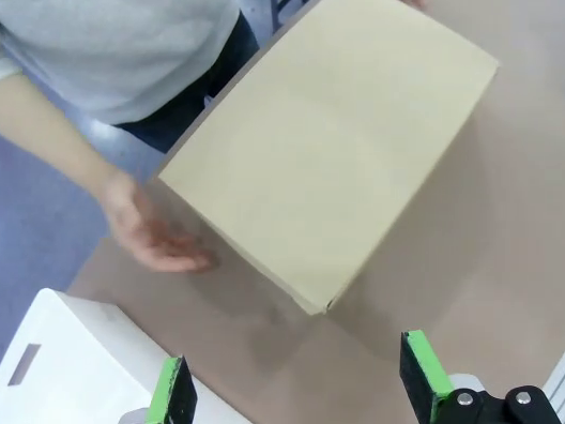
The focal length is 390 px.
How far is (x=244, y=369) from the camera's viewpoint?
440 millimetres

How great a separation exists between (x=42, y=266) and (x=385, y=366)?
1634mm

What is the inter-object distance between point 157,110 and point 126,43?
185 millimetres

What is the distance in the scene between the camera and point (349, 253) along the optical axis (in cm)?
34.3

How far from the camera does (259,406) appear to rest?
42.6 centimetres

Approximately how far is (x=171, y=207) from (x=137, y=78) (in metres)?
0.202

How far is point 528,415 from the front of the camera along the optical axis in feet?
0.249

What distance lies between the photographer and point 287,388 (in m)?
0.428

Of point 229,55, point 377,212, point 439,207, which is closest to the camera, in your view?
point 377,212

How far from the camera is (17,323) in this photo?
1.468m

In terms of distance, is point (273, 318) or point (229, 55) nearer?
point (273, 318)

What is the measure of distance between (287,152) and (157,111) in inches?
14.20

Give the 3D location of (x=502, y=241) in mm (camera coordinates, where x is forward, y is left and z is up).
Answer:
(432, -277, -33)

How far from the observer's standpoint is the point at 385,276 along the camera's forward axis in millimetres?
444

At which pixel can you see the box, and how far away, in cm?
(331, 155), 37.0 cm

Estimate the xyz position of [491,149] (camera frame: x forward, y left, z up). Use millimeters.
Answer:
(462, -278, 88)

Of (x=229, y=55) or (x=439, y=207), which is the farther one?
(x=229, y=55)

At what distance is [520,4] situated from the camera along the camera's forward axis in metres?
0.512
